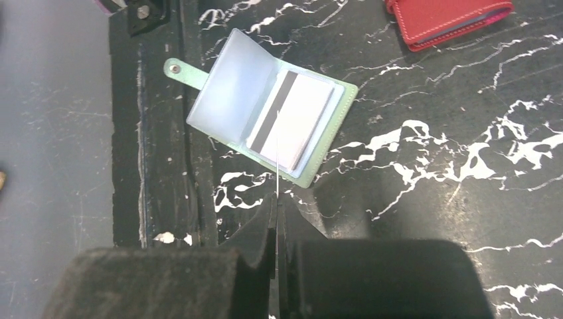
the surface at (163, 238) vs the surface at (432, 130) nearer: surface at (432, 130)
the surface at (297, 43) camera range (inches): 11.6
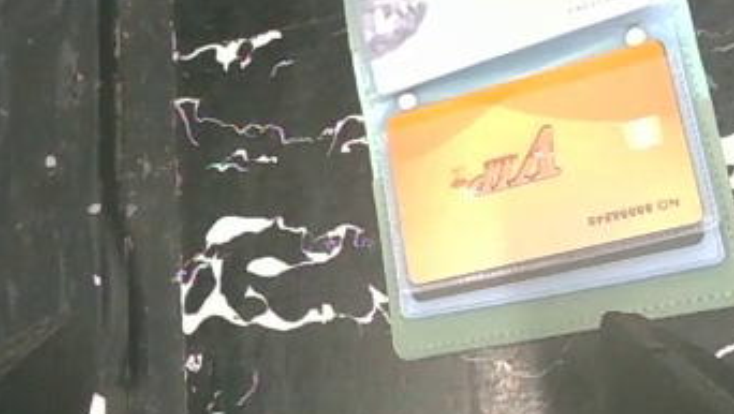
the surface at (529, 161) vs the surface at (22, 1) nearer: surface at (529, 161)
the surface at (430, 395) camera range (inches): 11.2
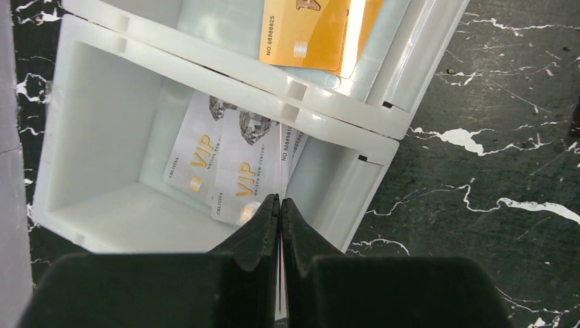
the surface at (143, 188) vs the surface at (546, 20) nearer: surface at (546, 20)
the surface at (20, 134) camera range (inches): 10.2
